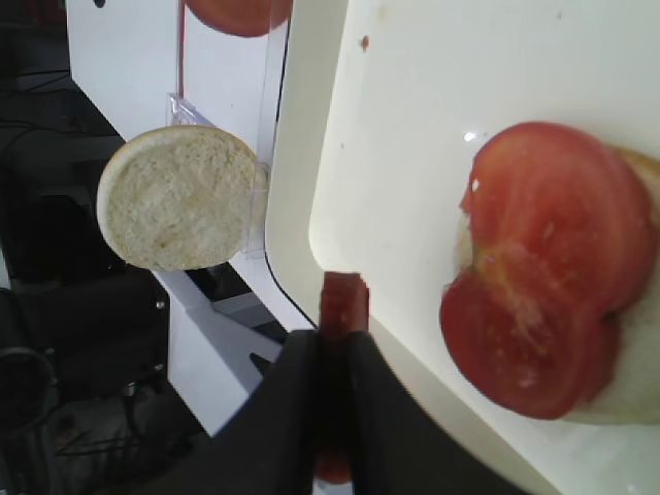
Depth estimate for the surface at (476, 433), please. 20.3 cm.
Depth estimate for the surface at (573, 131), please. 13.6 cm.
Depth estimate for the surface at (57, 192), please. 180.9 cm.
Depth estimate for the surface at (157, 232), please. 28.5 cm.
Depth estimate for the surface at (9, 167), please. 168.7 cm.
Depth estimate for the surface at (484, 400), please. 20.4 cm.
